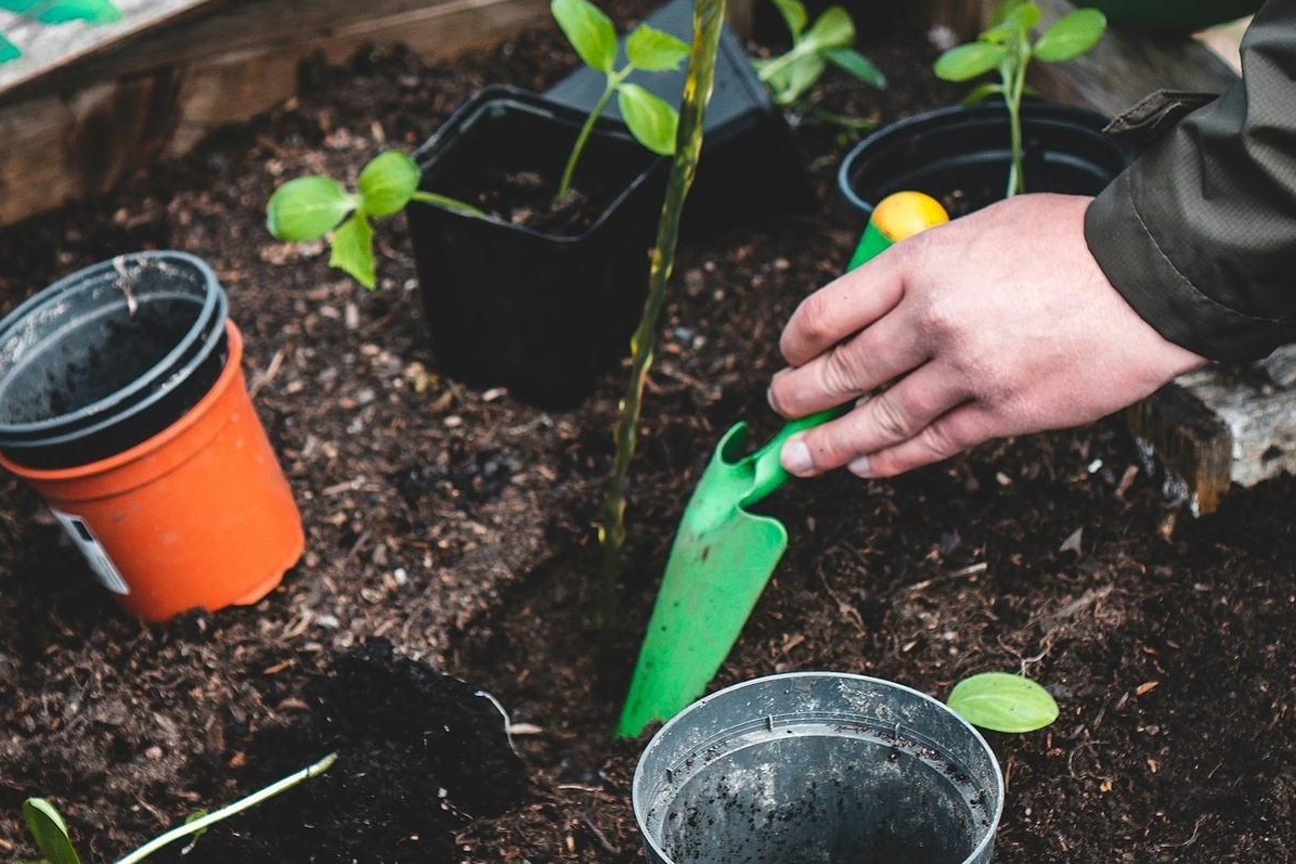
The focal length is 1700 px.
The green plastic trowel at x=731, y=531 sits 0.623 m from the camera.
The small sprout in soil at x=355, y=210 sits 0.674 m from the camera.
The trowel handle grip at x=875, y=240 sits 0.585 m from the camera.
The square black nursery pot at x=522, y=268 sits 0.727 m from the camera.
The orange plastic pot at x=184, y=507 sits 0.670 m from the camera.
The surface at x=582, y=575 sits 0.724 m from the camera.
